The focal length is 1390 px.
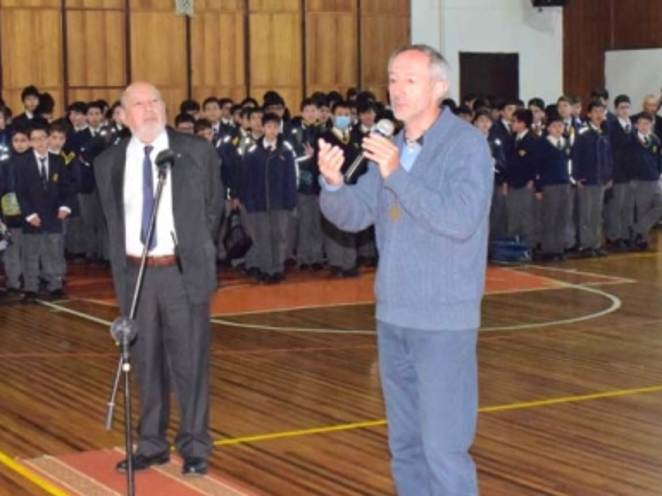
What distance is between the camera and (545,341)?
11253 millimetres

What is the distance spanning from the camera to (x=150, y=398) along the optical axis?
23.9 ft

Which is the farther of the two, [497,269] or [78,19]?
[78,19]

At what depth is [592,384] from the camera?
31.3 ft

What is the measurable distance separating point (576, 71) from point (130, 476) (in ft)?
68.1

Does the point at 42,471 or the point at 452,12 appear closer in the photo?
the point at 42,471

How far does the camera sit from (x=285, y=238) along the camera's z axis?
15355 millimetres

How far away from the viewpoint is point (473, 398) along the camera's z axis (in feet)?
16.4

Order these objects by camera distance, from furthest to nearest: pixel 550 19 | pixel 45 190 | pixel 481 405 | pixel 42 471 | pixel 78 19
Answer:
pixel 550 19 > pixel 78 19 > pixel 45 190 > pixel 481 405 > pixel 42 471

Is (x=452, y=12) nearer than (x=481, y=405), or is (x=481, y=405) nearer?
(x=481, y=405)

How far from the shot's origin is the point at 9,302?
1365cm

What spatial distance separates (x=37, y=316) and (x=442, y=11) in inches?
472

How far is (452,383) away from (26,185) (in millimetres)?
9305

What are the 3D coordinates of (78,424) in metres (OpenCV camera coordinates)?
(-1.53, 1.07, 8.44)

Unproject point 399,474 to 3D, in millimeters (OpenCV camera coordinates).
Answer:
(253, 842, 5173)

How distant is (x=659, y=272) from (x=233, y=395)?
7553 mm

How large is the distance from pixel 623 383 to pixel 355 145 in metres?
6.58

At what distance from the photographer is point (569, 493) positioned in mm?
6830

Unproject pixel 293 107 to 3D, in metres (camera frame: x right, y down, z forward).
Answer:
(-0.59, -2.23, 22.10)

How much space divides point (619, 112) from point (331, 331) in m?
7.53

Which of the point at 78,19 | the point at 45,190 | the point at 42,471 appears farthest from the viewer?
the point at 78,19

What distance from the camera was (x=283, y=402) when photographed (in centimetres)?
907

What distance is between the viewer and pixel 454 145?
16.1 ft
